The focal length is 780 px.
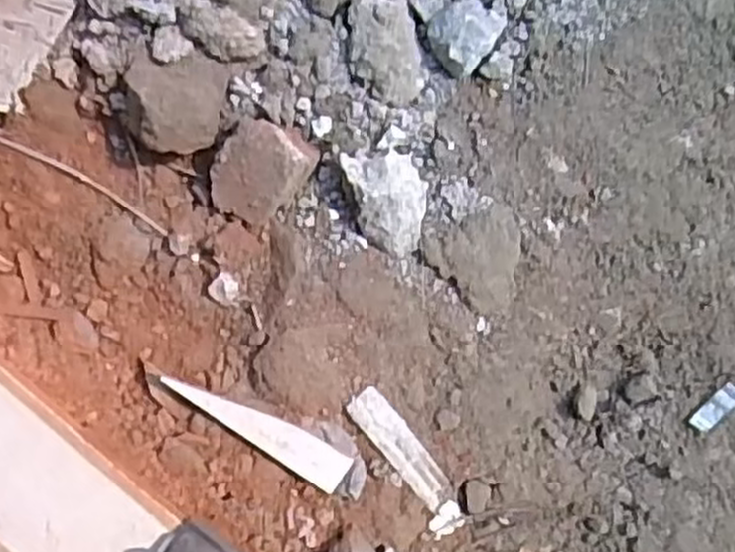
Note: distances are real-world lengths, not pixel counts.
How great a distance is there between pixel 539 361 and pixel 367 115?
0.535 ft

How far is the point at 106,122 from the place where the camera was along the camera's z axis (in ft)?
1.47

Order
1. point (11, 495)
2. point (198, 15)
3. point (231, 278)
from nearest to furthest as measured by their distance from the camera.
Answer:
1. point (11, 495)
2. point (198, 15)
3. point (231, 278)

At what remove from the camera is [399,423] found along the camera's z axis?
43.7 cm

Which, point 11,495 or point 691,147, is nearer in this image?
point 11,495

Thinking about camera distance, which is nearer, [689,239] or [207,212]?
[689,239]

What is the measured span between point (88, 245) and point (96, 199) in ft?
0.09

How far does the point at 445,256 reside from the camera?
417 mm

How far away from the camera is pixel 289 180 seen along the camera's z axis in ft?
1.37

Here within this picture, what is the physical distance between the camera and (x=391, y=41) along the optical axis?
0.41 meters

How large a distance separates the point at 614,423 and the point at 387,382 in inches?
4.87

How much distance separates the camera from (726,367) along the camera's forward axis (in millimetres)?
407

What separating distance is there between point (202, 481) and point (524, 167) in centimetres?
24.9

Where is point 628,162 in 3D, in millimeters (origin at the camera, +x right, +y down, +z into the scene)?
(136, -59, 409)

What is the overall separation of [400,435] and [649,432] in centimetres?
13.3

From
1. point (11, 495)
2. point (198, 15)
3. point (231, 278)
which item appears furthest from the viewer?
point (231, 278)

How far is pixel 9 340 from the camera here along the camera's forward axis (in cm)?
46.0

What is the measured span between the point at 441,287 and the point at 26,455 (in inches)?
8.61

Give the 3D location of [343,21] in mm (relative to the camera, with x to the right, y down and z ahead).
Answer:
(-13, -137, 421)

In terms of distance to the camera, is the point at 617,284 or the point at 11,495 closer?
the point at 11,495

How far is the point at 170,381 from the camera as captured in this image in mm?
437

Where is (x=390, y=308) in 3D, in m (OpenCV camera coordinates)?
(0.013, 0.018, 0.429)

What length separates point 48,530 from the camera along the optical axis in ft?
1.13
